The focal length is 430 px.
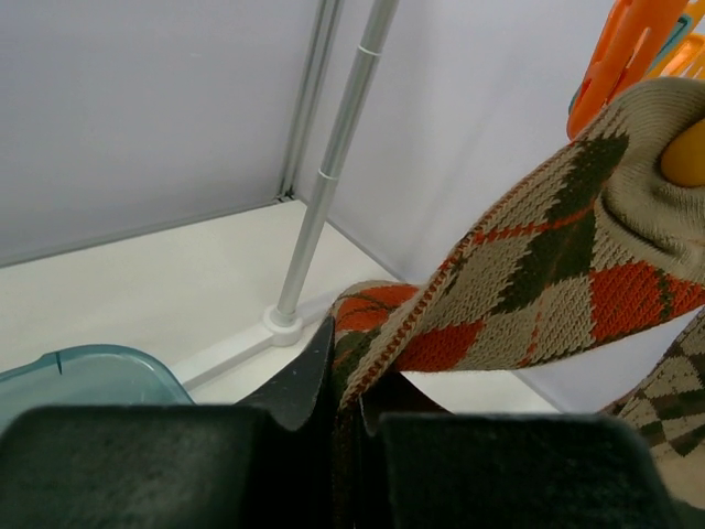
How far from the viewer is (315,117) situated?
0.851 meters

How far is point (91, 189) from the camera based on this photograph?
2.121ft

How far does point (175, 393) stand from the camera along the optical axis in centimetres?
39.6

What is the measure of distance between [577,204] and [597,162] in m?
0.010

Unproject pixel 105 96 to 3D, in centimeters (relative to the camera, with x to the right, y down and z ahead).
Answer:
(-33.6, -23.3, 58.0)

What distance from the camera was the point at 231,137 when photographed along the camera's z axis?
768 mm

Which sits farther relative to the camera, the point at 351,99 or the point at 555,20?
the point at 555,20

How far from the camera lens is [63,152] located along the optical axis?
587 millimetres

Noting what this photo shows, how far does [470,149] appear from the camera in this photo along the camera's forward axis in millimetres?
662

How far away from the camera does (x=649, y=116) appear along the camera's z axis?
99mm

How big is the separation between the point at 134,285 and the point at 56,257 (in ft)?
0.377

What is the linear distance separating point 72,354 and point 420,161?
56.3 centimetres

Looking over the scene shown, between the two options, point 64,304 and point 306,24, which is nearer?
point 64,304

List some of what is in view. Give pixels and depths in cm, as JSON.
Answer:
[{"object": "orange peg", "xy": [622, 56], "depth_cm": 15.6}]

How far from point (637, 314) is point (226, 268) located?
24.53 inches

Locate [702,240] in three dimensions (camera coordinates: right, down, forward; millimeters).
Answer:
(91, -7, 110)

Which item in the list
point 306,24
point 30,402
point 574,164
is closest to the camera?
point 574,164

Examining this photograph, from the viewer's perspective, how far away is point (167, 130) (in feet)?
2.218
